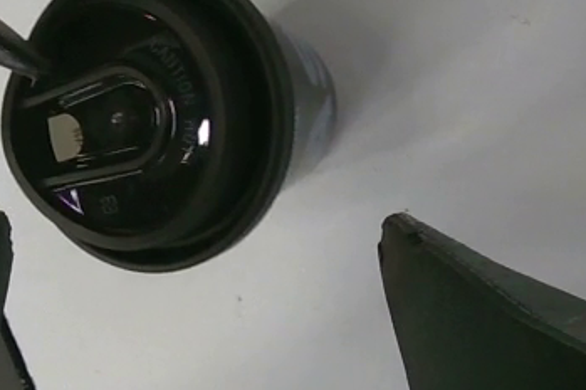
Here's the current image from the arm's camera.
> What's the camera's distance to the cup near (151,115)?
17.4 cm.
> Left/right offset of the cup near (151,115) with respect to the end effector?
Left: 1.1 cm.
